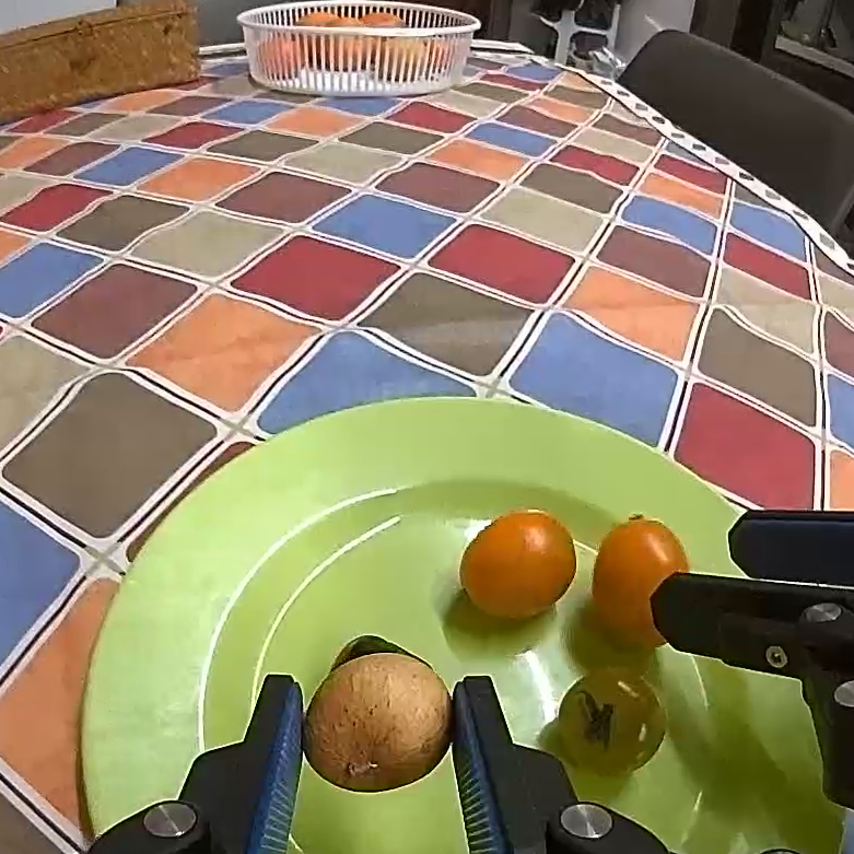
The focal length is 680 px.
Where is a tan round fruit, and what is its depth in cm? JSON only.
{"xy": [381, 711], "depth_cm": 11.4}
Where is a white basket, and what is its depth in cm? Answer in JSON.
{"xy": [417, 55], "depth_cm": 54.2}
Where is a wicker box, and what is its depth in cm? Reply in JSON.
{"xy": [143, 45], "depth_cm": 55.6}
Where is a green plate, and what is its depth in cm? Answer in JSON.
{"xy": [331, 534], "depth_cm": 21.0}
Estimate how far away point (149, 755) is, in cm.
15.6
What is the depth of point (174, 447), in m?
0.246
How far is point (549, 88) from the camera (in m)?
0.641
